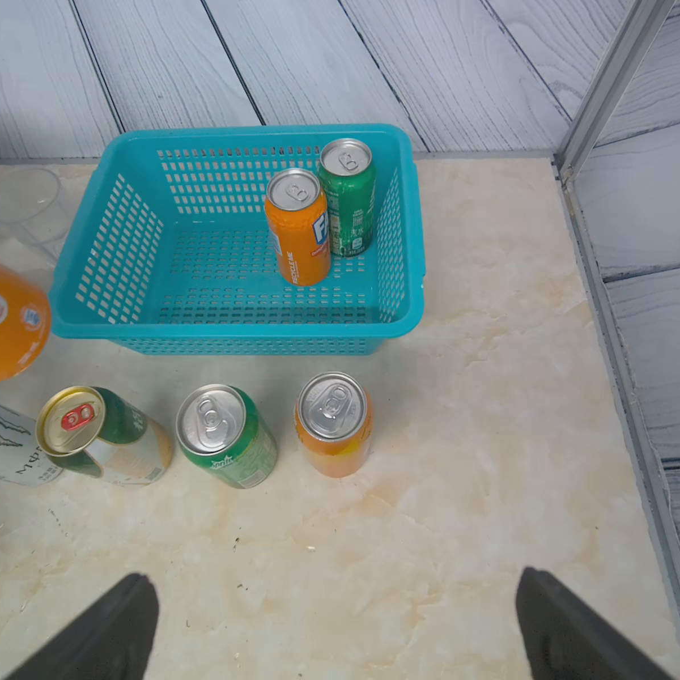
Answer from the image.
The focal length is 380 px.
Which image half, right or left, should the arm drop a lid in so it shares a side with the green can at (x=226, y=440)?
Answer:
left
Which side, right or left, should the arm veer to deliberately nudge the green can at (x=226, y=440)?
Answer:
left
